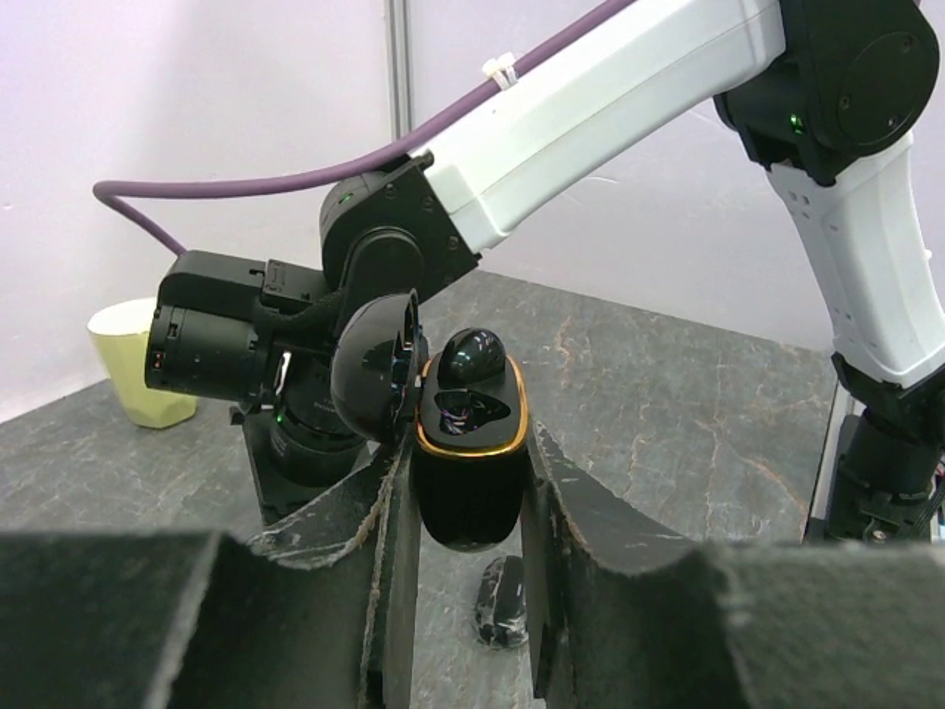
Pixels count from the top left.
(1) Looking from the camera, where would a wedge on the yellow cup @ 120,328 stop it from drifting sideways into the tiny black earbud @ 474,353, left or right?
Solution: right
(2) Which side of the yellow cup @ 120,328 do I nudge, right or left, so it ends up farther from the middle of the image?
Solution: right
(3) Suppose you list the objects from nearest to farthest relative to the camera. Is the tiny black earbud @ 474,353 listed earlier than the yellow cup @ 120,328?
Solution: yes
